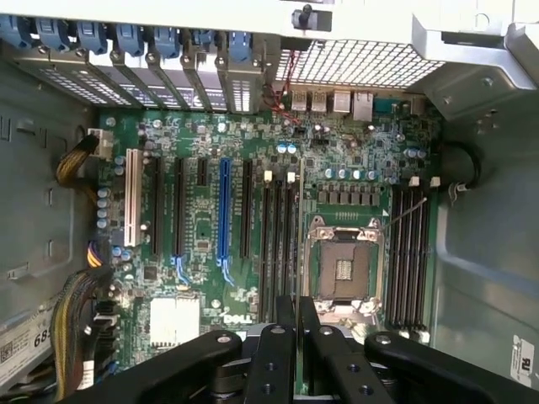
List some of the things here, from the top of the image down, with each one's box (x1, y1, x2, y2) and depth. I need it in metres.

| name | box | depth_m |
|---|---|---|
| blue plastic latch | [36, 19, 71, 51] | 0.176 |
| blue plastic latch | [77, 22, 108, 55] | 0.177 |
| blue plastic latch | [116, 24, 144, 56] | 0.179 |
| blue plastic latch | [154, 27, 180, 59] | 0.180 |
| blue plastic latch | [192, 29, 215, 46] | 0.186 |
| blue plastic latch | [229, 31, 252, 62] | 0.183 |
| green motherboard | [98, 98, 441, 369] | 0.310 |
| black yellow cable bundle | [56, 135, 99, 203] | 0.232 |
| white PCI slot | [124, 149, 143, 247] | 0.291 |
| black RAM slot | [173, 157, 188, 257] | 0.298 |
| black RAM slot | [150, 157, 165, 257] | 0.297 |
| blue expansion slot | [216, 158, 233, 285] | 0.301 |
| black RAM slot | [197, 158, 208, 186] | 0.298 |
| black RAM slot | [240, 160, 253, 258] | 0.302 |
| black RAM slot | [268, 181, 283, 322] | 0.311 |
| black RAM slot | [259, 185, 270, 322] | 0.307 |
| black RAM slot | [280, 185, 295, 295] | 0.312 |
| black RAM slot | [415, 202, 430, 328] | 0.319 |
| black yellow cable bundle | [51, 266, 111, 401] | 0.224 |

